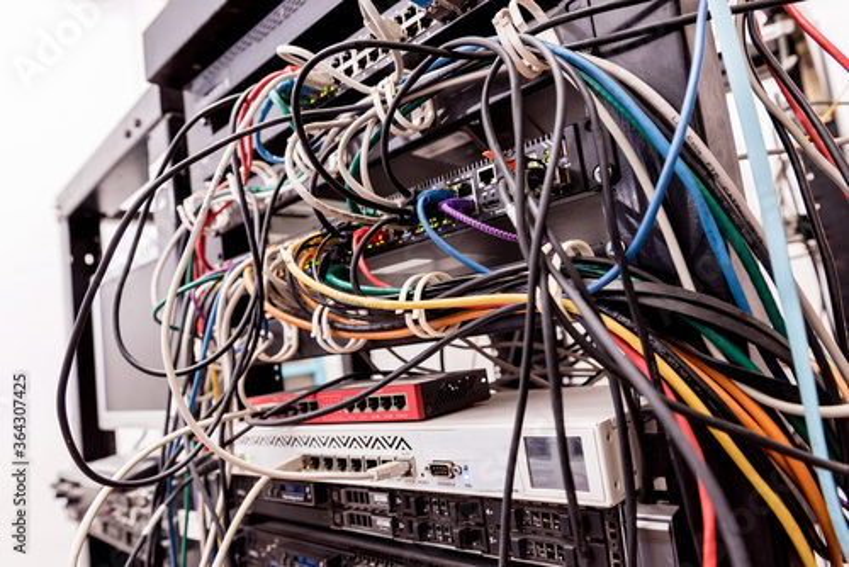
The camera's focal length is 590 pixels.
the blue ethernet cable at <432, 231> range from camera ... 52.9 cm
